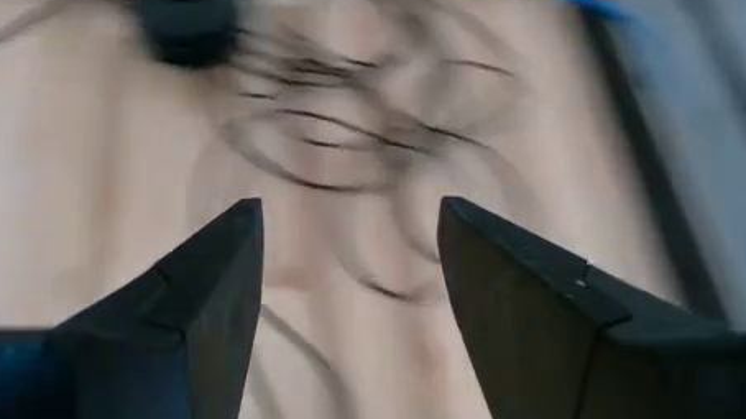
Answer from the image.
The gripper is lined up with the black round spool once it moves eight centimetres left and two centimetres up.
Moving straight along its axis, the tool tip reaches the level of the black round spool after twenty-two centimetres.
